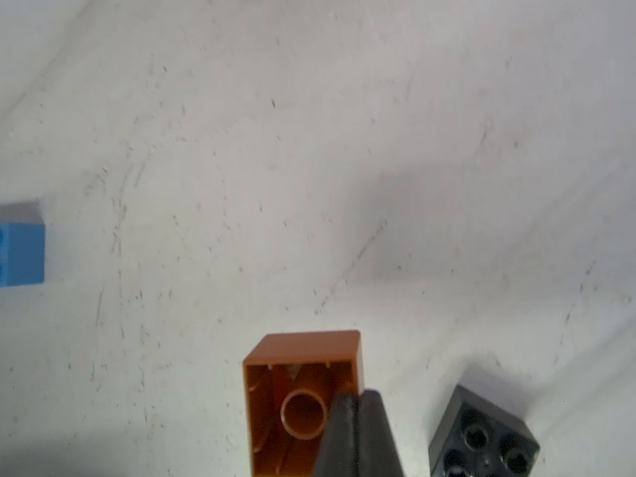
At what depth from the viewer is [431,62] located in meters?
0.162

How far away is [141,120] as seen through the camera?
8.05 inches

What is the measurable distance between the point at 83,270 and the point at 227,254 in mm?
87

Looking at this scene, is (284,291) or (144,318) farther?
(144,318)

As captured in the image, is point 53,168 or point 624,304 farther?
point 53,168

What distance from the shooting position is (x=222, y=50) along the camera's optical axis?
0.193m

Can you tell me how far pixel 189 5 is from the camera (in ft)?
0.654

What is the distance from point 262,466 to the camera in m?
0.104

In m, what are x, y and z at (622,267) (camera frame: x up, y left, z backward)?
(-0.012, -0.132, -0.138)

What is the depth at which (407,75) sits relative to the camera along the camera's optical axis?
165 millimetres

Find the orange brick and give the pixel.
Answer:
(277, 393)

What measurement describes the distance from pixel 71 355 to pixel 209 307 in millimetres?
85

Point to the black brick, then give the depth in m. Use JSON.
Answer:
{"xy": [484, 454], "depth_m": 0.133}

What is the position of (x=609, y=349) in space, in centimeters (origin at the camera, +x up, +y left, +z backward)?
(-4.4, -12.5, -13.9)

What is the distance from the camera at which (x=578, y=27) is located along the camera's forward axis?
14.5 cm

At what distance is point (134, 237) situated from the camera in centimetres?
20.3

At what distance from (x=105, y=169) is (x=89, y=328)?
0.270ft

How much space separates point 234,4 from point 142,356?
0.606 ft

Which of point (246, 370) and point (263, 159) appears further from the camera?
point (263, 159)
